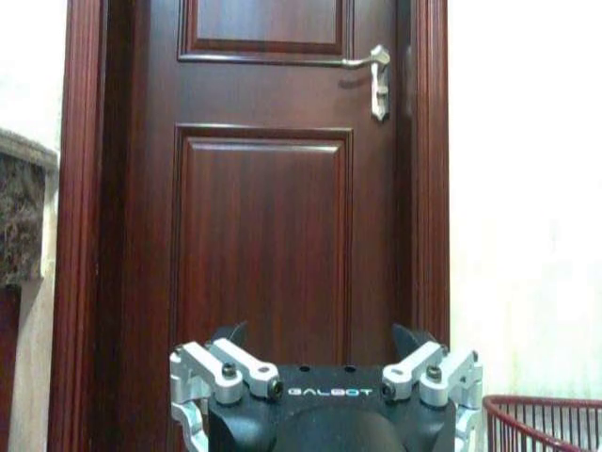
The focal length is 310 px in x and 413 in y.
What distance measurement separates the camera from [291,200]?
75.6 cm

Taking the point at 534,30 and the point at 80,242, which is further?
the point at 534,30

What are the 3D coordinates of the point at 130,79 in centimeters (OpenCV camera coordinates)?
(-43.0, -27.3, 74.0)

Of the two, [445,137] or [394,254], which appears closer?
[445,137]

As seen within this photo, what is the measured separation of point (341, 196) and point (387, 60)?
0.278 meters

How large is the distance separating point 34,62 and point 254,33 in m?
0.475

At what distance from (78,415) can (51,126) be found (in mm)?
444

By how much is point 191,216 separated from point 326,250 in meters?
0.337

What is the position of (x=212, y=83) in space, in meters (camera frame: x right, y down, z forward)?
(-0.236, -0.273, 0.763)

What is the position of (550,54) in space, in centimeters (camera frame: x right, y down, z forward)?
(55.3, -29.7, 69.2)

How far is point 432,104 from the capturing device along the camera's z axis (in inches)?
25.98

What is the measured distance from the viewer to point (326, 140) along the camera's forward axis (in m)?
0.766

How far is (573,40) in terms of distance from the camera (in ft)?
2.283

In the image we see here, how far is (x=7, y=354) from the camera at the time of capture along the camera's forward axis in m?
0.599

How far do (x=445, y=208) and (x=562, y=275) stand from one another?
0.930ft

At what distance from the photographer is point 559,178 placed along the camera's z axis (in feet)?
2.215

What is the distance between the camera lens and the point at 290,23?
0.779m

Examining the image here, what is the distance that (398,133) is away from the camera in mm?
752

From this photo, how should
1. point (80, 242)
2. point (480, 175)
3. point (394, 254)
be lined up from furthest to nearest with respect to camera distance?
point (394, 254) → point (480, 175) → point (80, 242)

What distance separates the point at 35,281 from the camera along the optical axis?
0.618 metres

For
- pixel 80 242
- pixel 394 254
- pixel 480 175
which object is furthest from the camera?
pixel 394 254

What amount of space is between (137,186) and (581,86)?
1045 millimetres
